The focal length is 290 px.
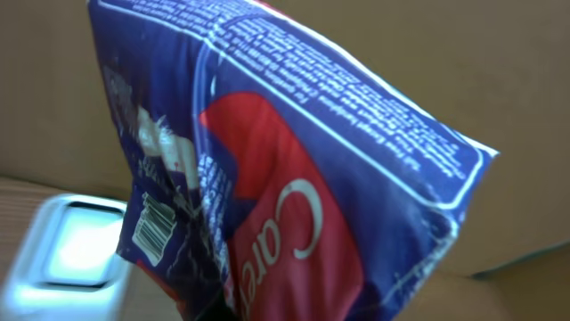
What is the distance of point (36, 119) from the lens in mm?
323

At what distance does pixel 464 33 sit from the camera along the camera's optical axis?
9.81 inches

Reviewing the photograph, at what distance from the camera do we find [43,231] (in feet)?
0.938

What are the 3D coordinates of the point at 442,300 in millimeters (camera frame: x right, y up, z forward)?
(287, -253, 515)

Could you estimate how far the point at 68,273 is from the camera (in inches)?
11.14

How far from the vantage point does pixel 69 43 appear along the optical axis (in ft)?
0.829

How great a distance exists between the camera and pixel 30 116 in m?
0.321

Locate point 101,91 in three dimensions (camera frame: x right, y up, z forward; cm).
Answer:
(-18.0, 6.7, 28.4)

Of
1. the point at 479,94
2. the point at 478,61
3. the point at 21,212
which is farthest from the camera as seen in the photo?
the point at 21,212

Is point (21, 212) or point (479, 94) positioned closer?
point (479, 94)

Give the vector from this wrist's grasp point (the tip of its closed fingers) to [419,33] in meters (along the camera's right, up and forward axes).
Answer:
(0.118, 0.143, 0.153)

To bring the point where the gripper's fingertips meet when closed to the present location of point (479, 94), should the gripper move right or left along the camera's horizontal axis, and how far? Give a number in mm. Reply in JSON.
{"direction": "right", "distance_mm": 204}

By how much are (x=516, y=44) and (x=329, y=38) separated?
6.64 inches

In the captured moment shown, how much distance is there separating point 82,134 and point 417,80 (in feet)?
1.226

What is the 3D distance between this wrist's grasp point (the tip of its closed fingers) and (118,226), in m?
0.286

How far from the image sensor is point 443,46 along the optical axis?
0.258m

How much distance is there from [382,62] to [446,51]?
2.27 inches

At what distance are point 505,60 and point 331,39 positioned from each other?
0.168 m

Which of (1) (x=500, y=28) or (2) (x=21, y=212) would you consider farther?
(2) (x=21, y=212)

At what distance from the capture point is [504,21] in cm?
24.1

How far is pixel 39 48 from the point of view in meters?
0.262

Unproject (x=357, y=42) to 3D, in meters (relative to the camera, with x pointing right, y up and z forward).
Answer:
(0.066, 0.102, 0.252)

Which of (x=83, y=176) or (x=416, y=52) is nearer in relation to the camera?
(x=416, y=52)

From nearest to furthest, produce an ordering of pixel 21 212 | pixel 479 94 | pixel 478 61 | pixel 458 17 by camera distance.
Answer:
pixel 458 17 → pixel 478 61 → pixel 479 94 → pixel 21 212

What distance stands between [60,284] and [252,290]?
311 mm

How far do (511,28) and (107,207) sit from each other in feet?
1.400

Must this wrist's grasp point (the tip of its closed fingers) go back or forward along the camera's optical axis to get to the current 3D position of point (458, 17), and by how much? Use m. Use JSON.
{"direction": "forward", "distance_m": 0.144}
